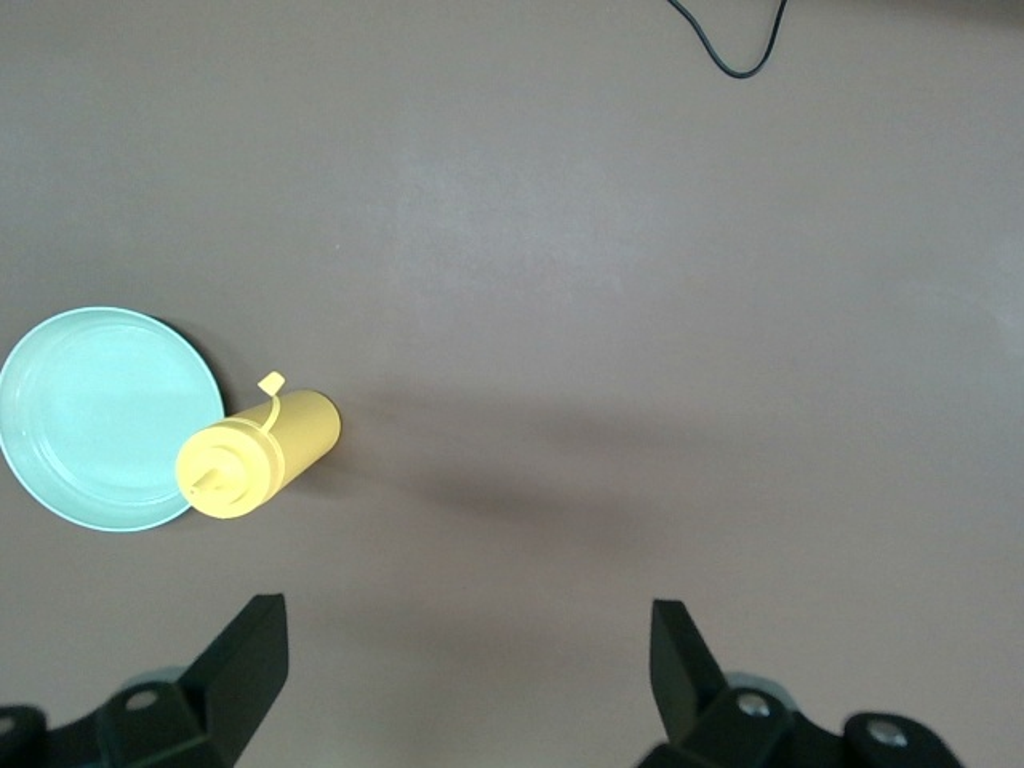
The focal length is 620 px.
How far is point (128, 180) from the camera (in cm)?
52.7
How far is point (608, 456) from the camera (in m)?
0.561
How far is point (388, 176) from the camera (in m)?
0.528
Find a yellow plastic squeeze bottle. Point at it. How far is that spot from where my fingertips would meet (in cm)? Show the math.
Where the fingertips would meet: at (475, 612), depth ≈ 16.4 cm
Yellow plastic squeeze bottle: at (236, 463), depth ≈ 38.6 cm
Forward = object depth − fingertip depth = 38.6 − 16.4 = 22.2 cm
Right of the fingertips ≈ -16.5 cm
Down from the fingertips ≈ -1.2 cm
Total distance = √(forward² + right² + down²) = √(22.2² + (-16.5)² + (-1.2)²) = 27.7 cm
